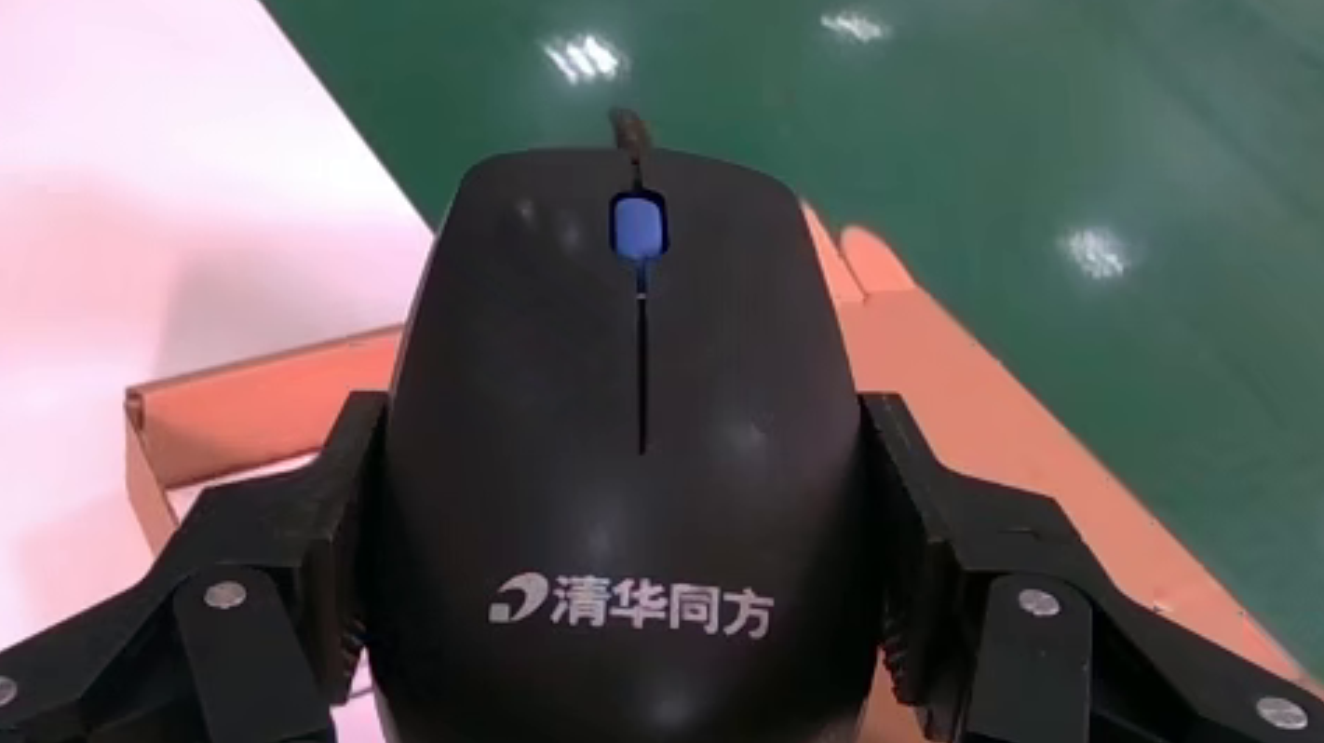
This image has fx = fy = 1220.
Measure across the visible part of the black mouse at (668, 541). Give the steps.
Real size ≈ 5.5 cm
Endpoints: (370, 557), (858, 531)
Size in the image = √((858 - 370)² + (557 - 531)²) = 489 px
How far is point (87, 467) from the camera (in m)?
0.406
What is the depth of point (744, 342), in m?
0.138
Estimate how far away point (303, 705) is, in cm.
9.9
